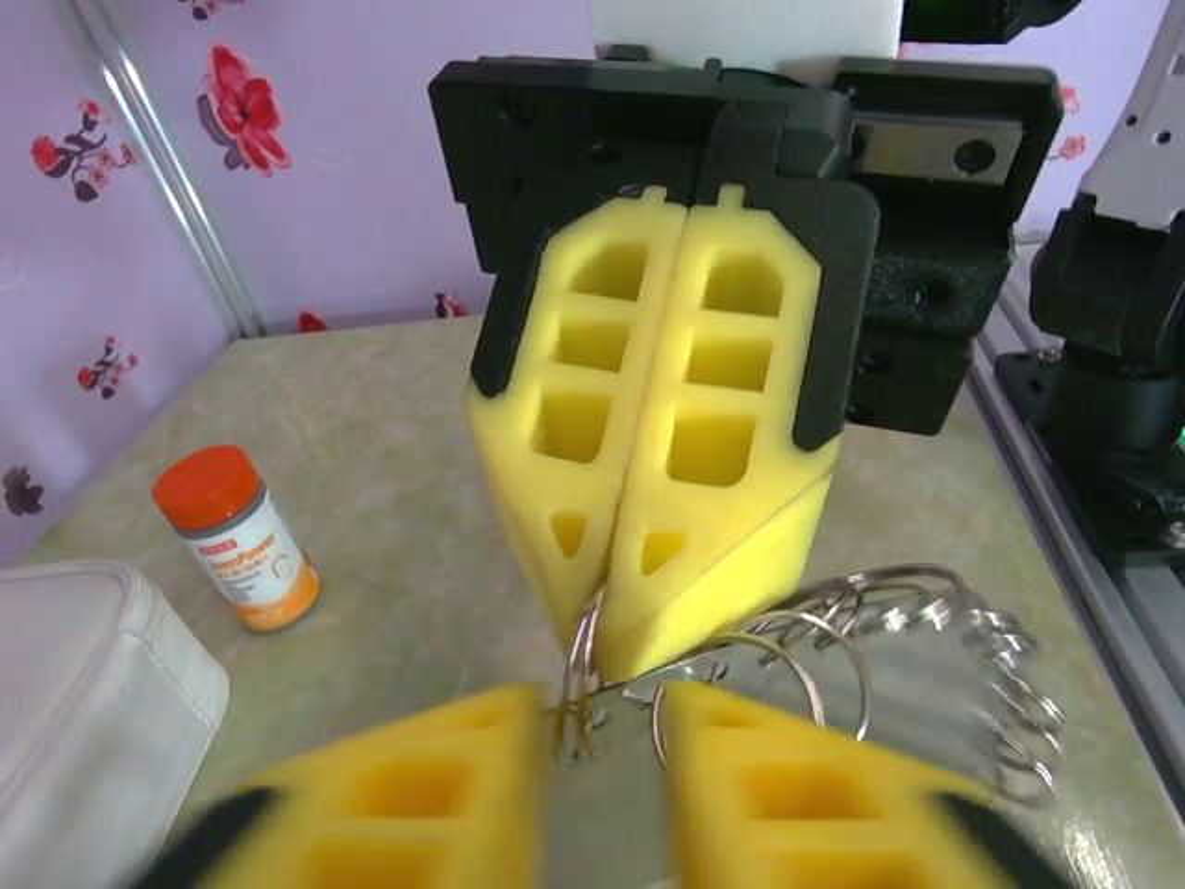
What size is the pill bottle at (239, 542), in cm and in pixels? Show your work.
Actual size ~ 11.5 cm
Edge pixels: (187, 456), (289, 623)
Apparent size = sqrt((289 - 187)**2 + (623 - 456)**2) = 196 px
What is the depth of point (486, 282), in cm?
79.1
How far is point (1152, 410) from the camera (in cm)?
38.8
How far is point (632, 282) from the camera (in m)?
0.11
